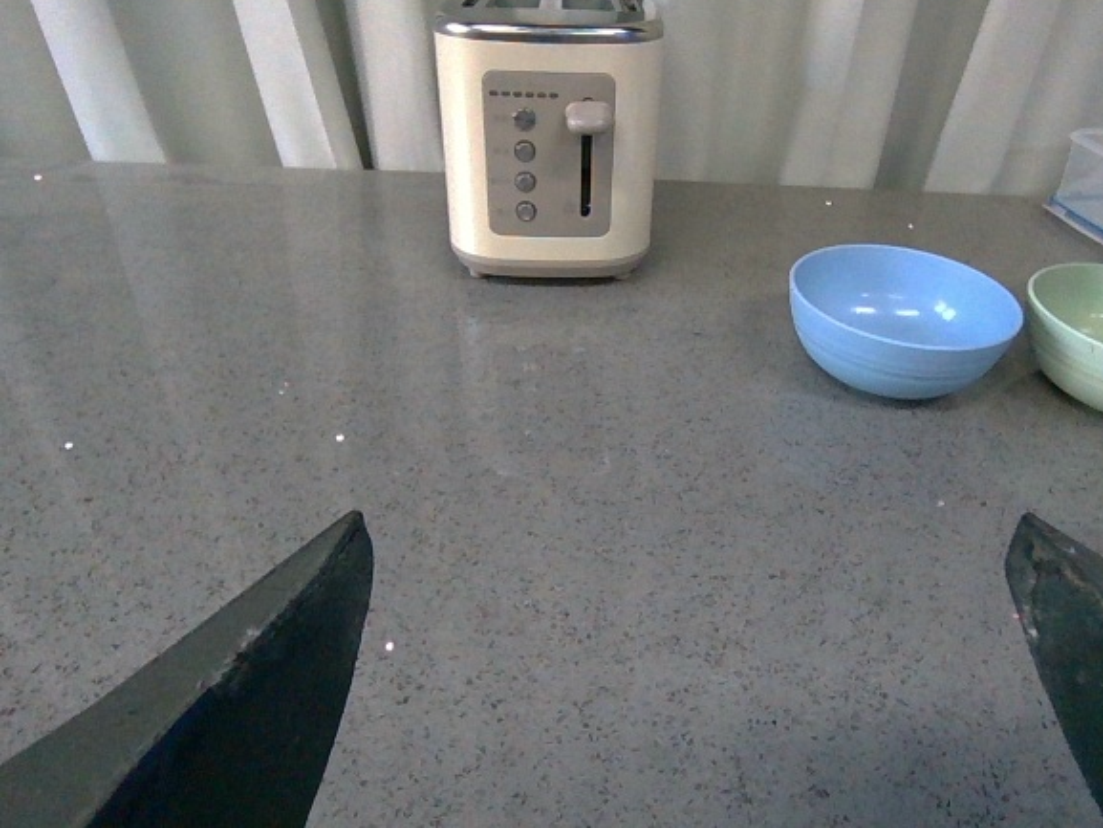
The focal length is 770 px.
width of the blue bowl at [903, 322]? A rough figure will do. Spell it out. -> Thirteen centimetres
